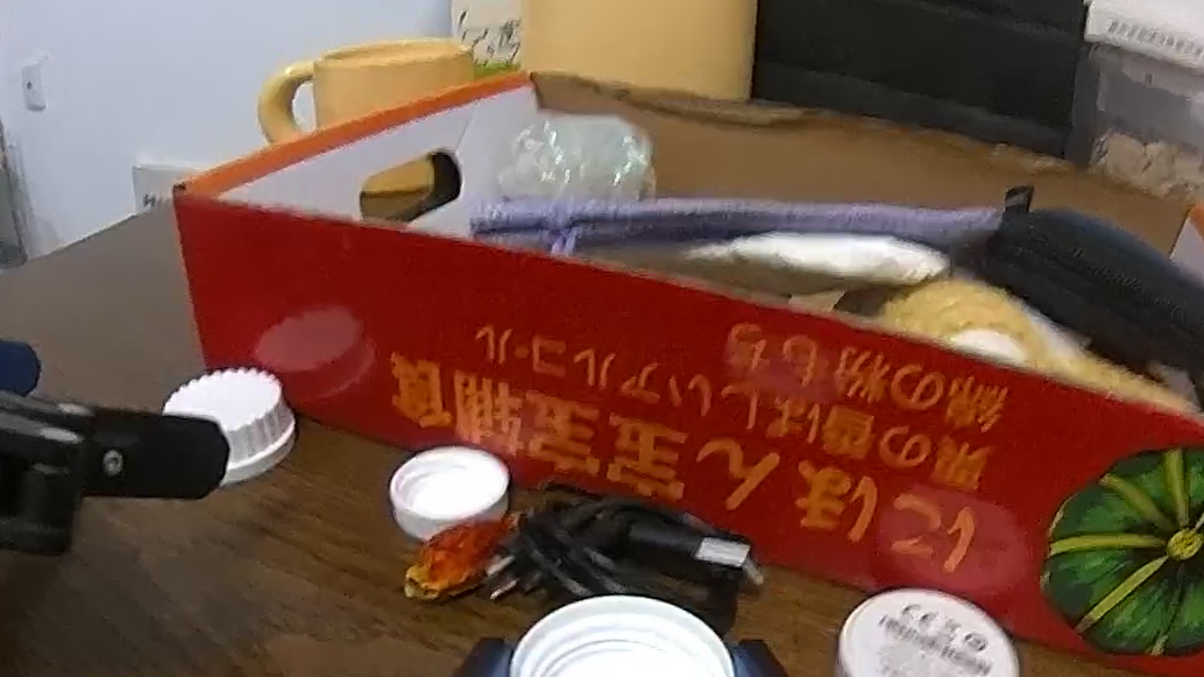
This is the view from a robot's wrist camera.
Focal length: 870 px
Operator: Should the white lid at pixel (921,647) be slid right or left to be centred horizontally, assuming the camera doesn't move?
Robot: left
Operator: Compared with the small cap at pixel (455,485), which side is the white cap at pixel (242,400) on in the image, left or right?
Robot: left
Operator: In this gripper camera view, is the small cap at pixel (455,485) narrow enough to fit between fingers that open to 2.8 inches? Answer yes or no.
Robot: yes
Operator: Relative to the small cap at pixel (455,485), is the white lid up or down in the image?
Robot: down
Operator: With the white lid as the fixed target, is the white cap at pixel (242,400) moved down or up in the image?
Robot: down
